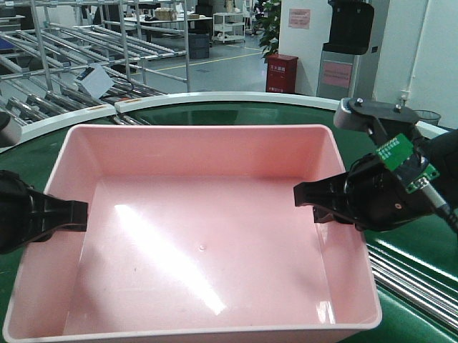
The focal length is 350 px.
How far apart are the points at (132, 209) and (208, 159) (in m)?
0.122
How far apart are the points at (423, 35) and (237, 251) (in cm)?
336.4
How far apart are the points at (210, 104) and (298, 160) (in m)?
1.312
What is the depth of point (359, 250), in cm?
35.1
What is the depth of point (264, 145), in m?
0.463
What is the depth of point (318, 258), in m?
0.440
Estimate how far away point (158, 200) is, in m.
0.481
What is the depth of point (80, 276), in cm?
41.8
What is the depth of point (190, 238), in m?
0.450
